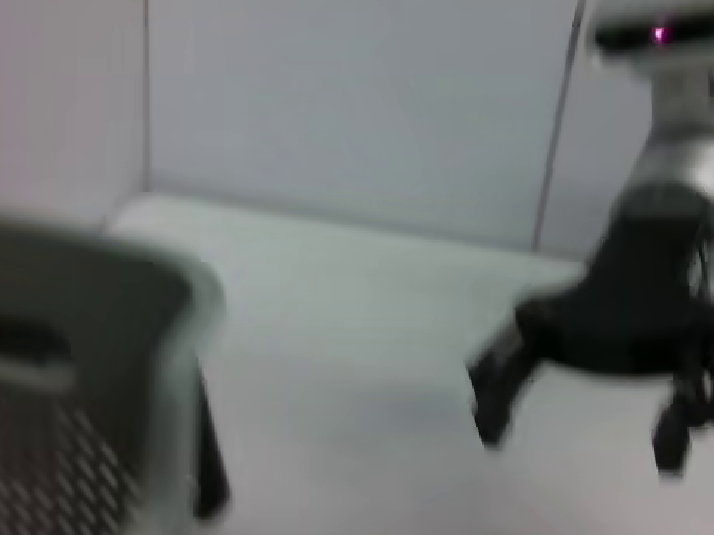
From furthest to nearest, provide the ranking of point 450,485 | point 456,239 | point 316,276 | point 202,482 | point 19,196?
point 456,239 → point 316,276 → point 19,196 → point 450,485 → point 202,482

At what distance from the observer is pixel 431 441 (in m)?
0.562

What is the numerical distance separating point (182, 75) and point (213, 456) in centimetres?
50.0

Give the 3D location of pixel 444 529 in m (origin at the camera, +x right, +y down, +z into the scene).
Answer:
(0.047, 0.142, 0.493)

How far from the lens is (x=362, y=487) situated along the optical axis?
517 millimetres

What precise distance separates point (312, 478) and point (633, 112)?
46.7 cm

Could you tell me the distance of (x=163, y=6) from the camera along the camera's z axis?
82.2 cm

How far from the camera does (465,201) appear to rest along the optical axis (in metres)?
0.859

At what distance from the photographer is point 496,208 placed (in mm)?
858

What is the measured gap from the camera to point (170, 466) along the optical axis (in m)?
0.252

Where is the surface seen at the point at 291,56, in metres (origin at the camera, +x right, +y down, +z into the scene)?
(-0.061, -0.195, 0.824)

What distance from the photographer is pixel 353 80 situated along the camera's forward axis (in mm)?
825

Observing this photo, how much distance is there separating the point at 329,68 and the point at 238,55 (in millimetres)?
87

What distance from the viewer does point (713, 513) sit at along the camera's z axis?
527 millimetres

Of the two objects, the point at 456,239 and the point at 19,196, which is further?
the point at 456,239

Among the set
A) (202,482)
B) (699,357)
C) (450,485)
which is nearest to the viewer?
(699,357)

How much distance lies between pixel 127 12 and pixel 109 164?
0.441 feet

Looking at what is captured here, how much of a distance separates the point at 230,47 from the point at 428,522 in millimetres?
503

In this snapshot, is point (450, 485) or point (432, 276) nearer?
point (450, 485)

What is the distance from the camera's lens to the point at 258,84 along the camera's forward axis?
2.758 ft

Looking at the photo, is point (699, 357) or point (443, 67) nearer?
point (699, 357)

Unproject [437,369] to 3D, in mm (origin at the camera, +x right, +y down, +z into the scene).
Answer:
(57, 72, 640)

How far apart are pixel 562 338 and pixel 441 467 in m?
0.171
